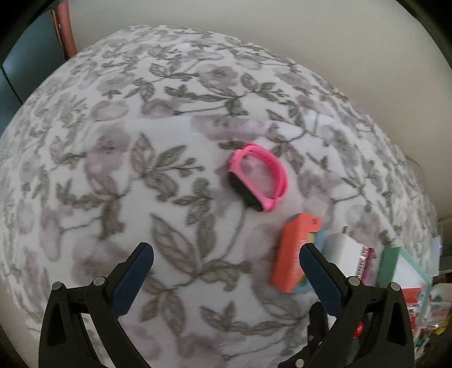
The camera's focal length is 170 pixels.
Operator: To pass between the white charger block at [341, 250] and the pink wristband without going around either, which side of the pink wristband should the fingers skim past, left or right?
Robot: Right
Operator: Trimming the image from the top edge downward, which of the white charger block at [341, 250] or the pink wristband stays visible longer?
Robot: The white charger block
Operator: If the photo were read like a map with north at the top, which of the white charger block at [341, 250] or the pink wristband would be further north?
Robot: The pink wristband
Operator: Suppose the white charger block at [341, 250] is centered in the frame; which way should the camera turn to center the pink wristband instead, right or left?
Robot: Left
